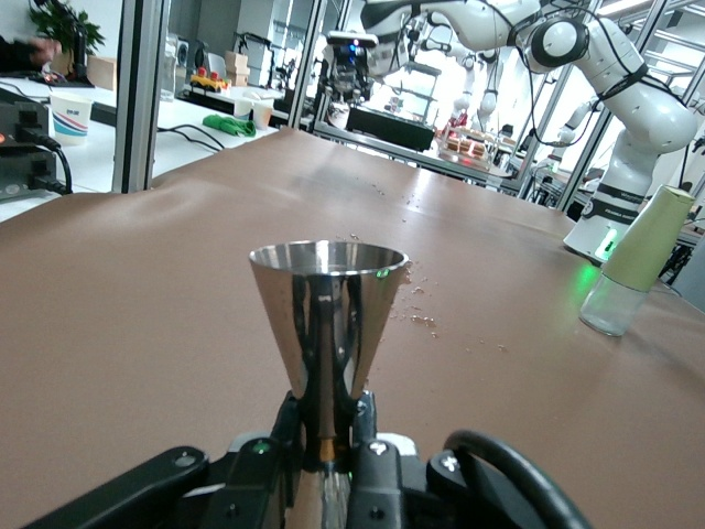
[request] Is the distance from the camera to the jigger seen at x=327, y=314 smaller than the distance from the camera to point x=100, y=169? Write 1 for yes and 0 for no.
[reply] 1
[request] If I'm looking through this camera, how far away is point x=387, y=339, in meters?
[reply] about 0.478 m
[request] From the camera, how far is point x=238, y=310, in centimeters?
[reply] about 44.7 cm
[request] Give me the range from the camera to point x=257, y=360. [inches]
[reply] about 15.0 in
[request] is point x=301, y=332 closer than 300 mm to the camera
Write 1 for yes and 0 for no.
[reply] 1
